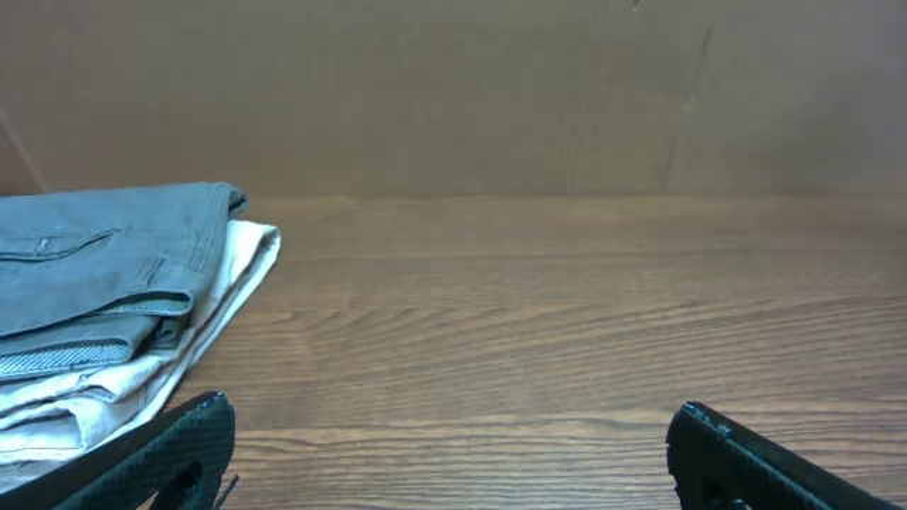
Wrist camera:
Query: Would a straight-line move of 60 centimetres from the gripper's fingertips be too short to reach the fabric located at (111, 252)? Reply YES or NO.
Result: NO
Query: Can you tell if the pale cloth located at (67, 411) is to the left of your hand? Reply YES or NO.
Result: YES
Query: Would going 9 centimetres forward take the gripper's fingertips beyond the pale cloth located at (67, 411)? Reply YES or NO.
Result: NO
